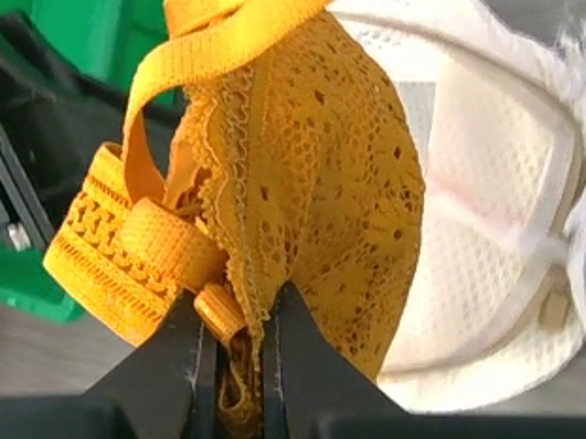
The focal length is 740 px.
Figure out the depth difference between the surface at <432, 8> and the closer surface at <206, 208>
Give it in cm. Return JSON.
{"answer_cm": 18.2}

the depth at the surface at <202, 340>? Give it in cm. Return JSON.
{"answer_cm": 10.5}

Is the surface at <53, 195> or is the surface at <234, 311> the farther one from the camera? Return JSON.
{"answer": "surface at <53, 195>"}

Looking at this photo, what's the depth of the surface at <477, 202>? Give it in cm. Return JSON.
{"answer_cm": 28.5}

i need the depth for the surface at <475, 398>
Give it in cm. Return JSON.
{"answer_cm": 30.5}

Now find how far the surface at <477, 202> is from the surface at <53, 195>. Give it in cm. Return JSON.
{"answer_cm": 16.6}

